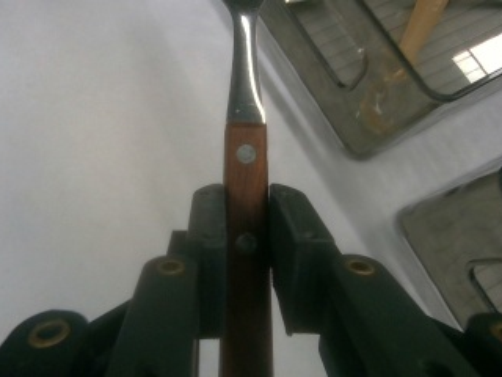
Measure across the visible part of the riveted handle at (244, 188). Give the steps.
Physical span ≈ 1.1 cm
Endpoints: (225, 188), (267, 188)
Apparent span = 267 − 225 = 42 px
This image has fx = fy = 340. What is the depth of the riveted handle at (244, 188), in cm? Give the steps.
Distance = focal length × physical span / apparent span = 340 × 1.1 / 42 = 8.9 cm
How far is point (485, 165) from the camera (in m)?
0.214
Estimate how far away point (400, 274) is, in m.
0.193
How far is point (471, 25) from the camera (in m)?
0.240
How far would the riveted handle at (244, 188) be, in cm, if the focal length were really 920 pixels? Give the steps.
Distance = focal length × physical span / apparent span = 920 × 1.1 / 42 = 24.1 cm
